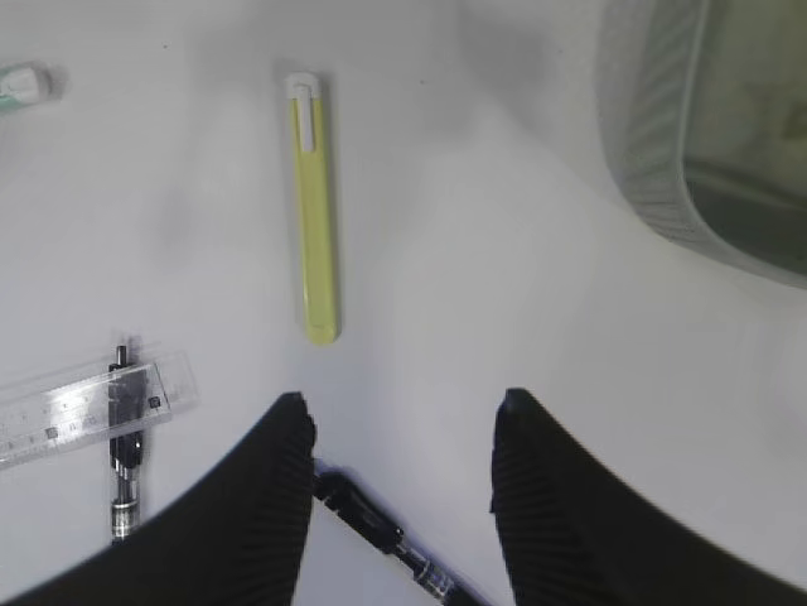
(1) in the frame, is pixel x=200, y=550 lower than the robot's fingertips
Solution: Yes.
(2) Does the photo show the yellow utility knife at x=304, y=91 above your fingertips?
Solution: Yes.
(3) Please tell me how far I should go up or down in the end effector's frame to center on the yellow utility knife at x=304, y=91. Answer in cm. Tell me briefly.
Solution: It's 3.3 cm up in the gripper's frame.
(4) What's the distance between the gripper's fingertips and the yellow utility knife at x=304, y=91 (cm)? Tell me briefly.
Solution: Looks like 20.5 cm.
